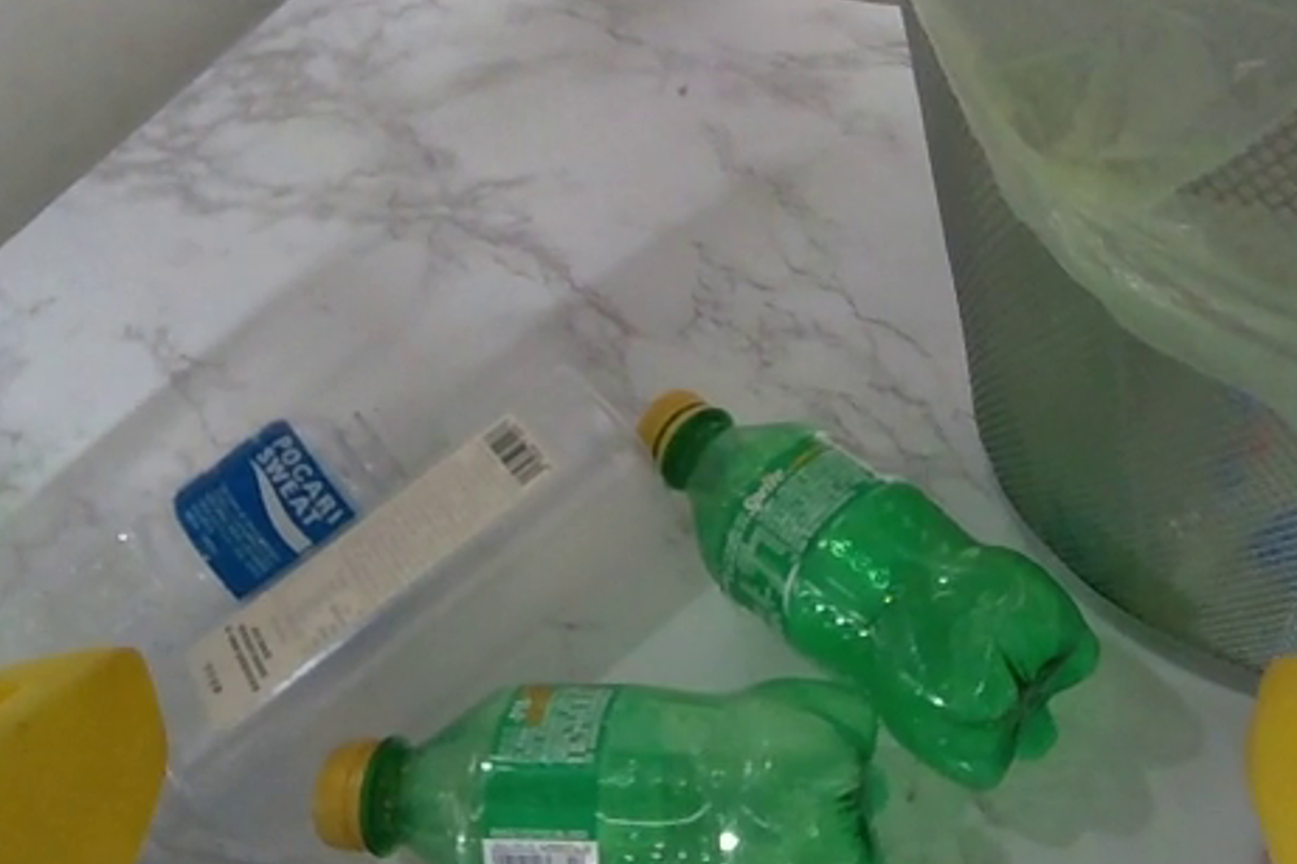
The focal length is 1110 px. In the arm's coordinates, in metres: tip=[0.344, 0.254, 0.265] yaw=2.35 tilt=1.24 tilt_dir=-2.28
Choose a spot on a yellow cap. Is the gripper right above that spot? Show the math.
Yellow cap: at (344, 769)
Going straight down, the gripper lands: below the image
Error right in the image ≈ -0.153 m
Error up in the image ≈ 0.086 m
Image right, in the arm's axes = (cos(yaw), sin(yaw)) = (cos(2.35), sin(2.35)) = (-0.703, 0.711)
Image up, in the arm's axes = (-sin(yaw), cos(yaw)) = (-0.711, -0.703)
Move = error right · image right + error up · image up = -0.153 · (-0.703, 0.711) + 0.086 · (-0.711, -0.703) = (0.046, -0.169) m
New position = tip + move = (0.344, 0.254) + (0.046, -0.169) = (0.390, 0.085) m
Length of the move = √(0.046² + (-0.169)²) = 0.175 m
Lined up (within 0.02 m)? 0.175 ≥ 0.02, so no
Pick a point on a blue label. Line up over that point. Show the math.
Blue label: at (263, 507)
Going straight down, the gripper lands: below the image
Error right in the image ≈ -0.193 m
Error up in the image ≈ 0.169 m
Image right, in the arm's axes = (cos(yaw), sin(yaw)) = (cos(2.35), sin(2.35)) = (-0.703, 0.711)
Image up, in the arm's axes = (-sin(yaw), cos(yaw)) = (-0.711, -0.703)
Move = error right · image right + error up · image up = -0.193 · (-0.703, 0.711) + 0.169 · (-0.711, -0.703) = (0.016, -0.256) m
New position = tip + move = (0.344, 0.254) + (0.016, -0.256) = (0.360, -0.002) m
Length of the move = √(0.016² + (-0.256)²) = 0.256 m
Already lined up (within 0.02 m)? 0.256 ≥ 0.02, so no
